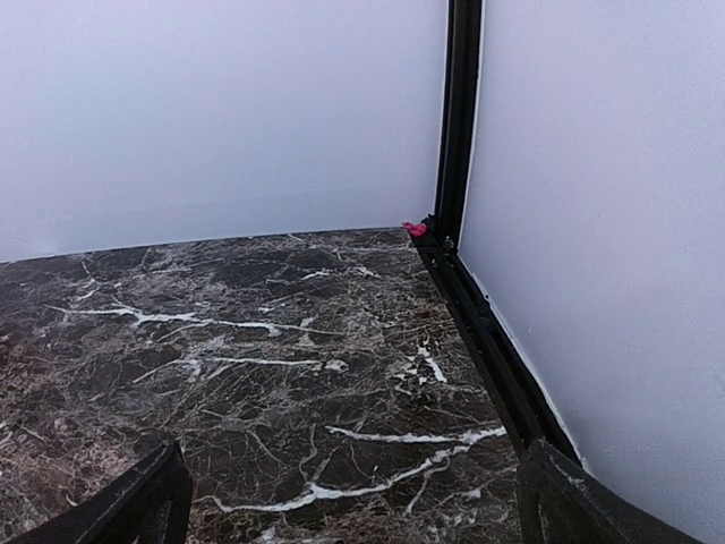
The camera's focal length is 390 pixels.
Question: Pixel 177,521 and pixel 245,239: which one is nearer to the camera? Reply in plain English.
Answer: Of pixel 177,521 and pixel 245,239, nearest the camera position is pixel 177,521.

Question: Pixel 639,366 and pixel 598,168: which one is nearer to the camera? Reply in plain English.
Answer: Of pixel 639,366 and pixel 598,168, nearest the camera position is pixel 639,366.

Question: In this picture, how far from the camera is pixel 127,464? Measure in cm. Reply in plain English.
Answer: The camera depth at pixel 127,464 is 20.2 cm.

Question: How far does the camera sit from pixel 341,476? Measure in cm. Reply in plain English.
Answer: Pixel 341,476 has a depth from the camera of 20.7 cm.

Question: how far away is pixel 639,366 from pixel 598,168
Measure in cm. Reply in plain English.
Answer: Measured point to point, pixel 598,168 and pixel 639,366 are 13.7 cm apart.

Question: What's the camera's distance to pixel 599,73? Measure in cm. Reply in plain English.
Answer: Seen from the camera, pixel 599,73 lies at a depth of 20.6 cm.

